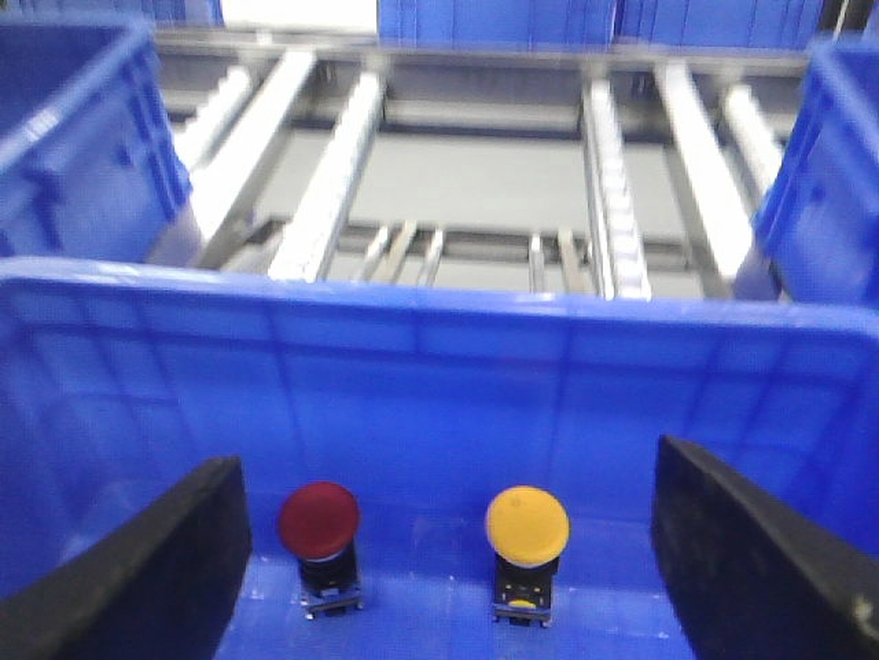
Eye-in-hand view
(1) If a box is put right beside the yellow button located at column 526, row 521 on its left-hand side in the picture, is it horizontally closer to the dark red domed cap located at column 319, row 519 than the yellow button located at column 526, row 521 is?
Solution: Yes
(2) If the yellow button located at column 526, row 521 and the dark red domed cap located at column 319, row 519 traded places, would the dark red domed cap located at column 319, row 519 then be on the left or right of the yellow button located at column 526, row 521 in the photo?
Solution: Right
